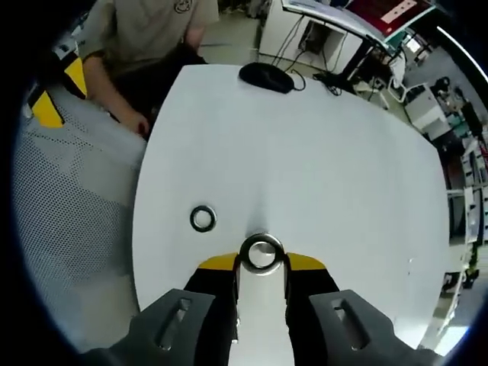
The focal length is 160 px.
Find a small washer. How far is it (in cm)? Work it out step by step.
Position in the image: (200, 209)
Endpoints: (203, 205), (203, 232)
Size in pixels = 232 - 205 = 27 px
Real size ≈ 3.6 cm
Distance from the camera = focal length * real size / size in pixels = 160 * 3.6 / 27 = 21.3 cm
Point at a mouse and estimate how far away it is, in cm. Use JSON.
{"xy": [263, 75], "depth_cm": 25.9}
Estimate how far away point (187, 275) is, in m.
0.18
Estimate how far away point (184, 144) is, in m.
0.23
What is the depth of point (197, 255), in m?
0.19
